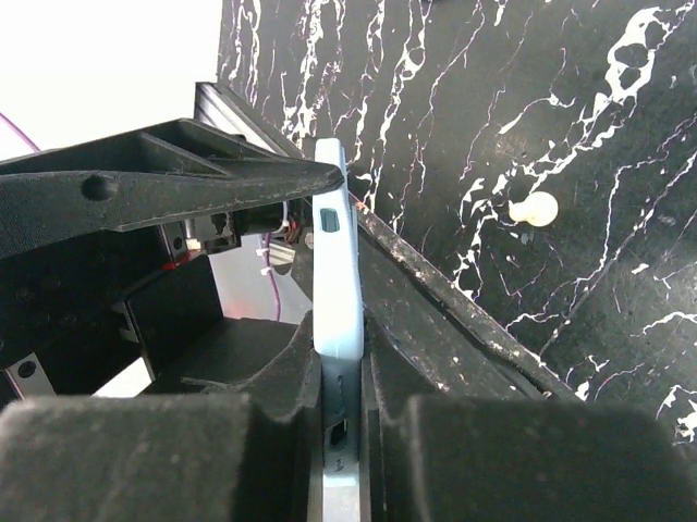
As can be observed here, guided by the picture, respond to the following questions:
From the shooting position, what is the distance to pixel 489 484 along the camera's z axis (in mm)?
30

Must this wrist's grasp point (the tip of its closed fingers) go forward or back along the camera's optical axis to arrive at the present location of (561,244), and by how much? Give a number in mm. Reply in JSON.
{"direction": "forward", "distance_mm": 113}

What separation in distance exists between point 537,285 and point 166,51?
24.34 inches

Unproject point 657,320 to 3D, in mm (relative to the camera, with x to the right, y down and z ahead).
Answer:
(166, 30, 227)

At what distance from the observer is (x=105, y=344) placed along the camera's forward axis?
0.179m

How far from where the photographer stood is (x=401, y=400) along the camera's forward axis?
0.076 m

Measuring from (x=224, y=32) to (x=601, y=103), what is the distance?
524mm

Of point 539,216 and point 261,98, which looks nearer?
point 539,216

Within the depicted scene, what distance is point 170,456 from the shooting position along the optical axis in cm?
3.1

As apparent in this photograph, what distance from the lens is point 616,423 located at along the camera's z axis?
0.108 feet

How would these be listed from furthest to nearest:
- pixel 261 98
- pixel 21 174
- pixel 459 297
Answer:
pixel 261 98, pixel 459 297, pixel 21 174

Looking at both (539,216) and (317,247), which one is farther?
(539,216)

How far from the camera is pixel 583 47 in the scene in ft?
0.768

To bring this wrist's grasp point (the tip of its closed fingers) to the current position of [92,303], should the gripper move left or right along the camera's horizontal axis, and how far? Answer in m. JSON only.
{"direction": "left", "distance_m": 0.095}

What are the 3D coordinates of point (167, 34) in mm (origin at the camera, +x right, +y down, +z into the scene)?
(-263, -335, 611)

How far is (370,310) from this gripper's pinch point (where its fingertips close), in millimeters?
282

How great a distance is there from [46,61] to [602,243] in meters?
0.673

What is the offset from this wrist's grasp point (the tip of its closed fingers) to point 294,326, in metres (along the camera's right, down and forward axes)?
(-0.025, 0.011, 0.062)

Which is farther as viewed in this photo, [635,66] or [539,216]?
[539,216]

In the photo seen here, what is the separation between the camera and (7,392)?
0.481 feet

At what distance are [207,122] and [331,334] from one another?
67.9 centimetres

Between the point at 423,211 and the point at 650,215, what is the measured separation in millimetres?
162

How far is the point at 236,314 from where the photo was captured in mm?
731

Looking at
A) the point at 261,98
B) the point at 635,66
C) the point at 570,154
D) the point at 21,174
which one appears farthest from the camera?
the point at 261,98

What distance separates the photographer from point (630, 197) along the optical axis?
8.98 inches

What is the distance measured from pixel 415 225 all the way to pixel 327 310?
0.867ft

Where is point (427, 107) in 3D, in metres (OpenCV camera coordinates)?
(0.060, -0.122, 0.327)
